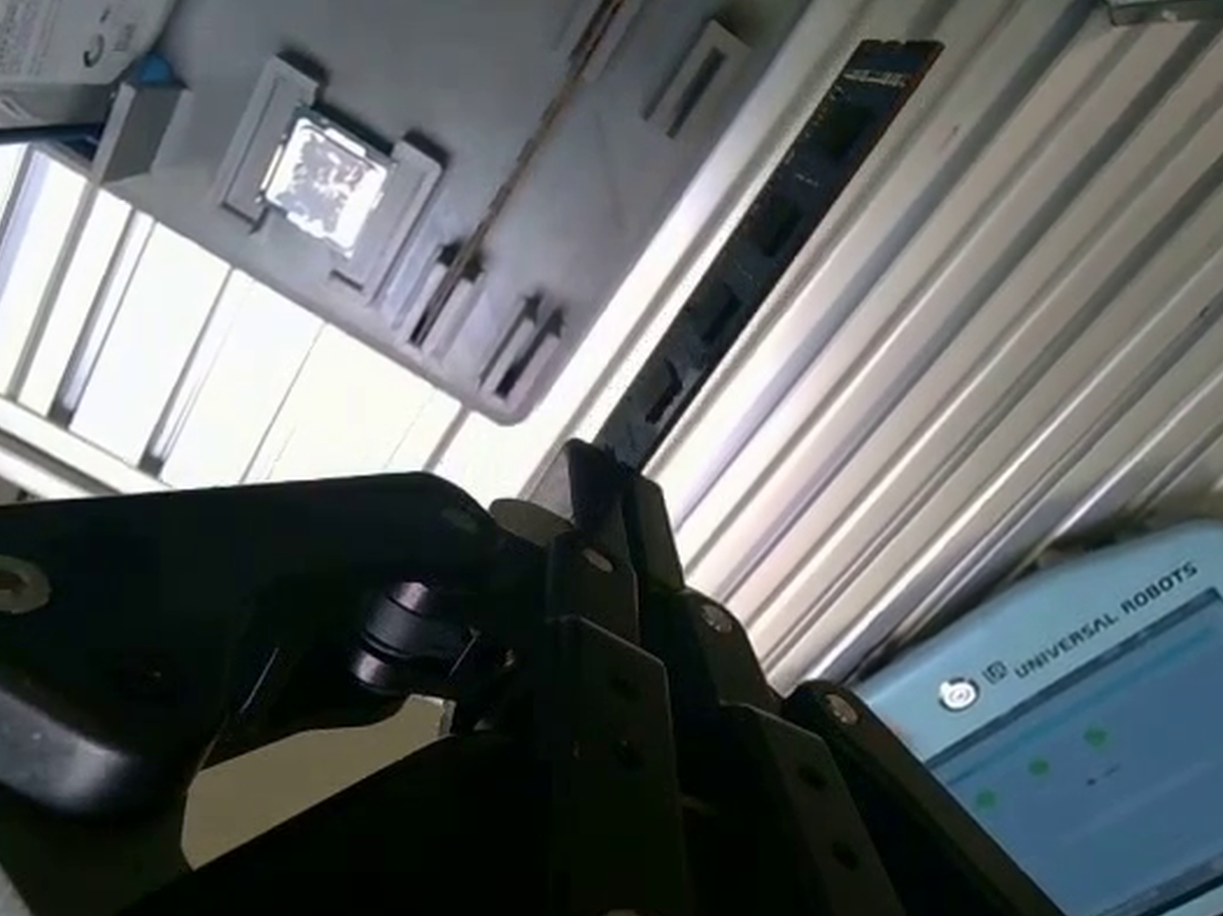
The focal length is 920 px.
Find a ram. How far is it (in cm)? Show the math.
Location: (758, 257)
Endpoints: (616, 449), (904, 42)
Span in the image = sqrt((904 - 616)**2 + (449 - 42)**2) = 499 px
Real span ~ 7.7 cm
Distance from the camera = focal length * real span / span in the image = 920 * 7.7 / 499 = 14.2 cm
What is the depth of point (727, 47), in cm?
28.5
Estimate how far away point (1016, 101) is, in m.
0.318
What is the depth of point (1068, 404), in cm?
36.8
